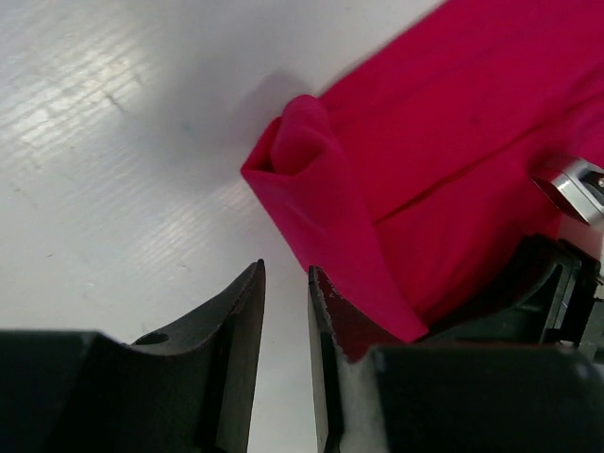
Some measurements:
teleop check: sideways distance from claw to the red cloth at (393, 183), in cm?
6.4 cm right
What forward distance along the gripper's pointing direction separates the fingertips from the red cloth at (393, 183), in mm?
Around 93 mm
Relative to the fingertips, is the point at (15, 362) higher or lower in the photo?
Lower
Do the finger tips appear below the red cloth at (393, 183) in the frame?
Yes
